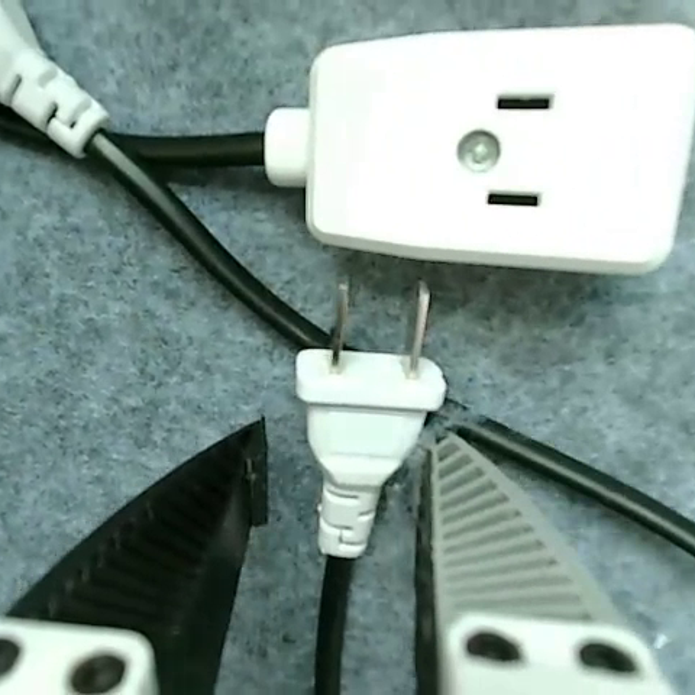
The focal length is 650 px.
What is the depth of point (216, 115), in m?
0.14
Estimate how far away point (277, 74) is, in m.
0.13
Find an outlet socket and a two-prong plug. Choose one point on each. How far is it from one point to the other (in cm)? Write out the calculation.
Outlet socket: at (495, 145), depth ~ 10.6 cm
Two-prong plug: at (368, 398), depth ~ 12.4 cm
Offset in the image plane ~ 4.6 cm
Depth offset = 12.4 - 10.6 = 1.8 cm
Distance = sqrt(offset in the image plane**2 + depth offset**2) = sqrt(4.6**2 + 1.8**2) = 4.9 cm
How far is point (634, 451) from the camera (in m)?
0.14
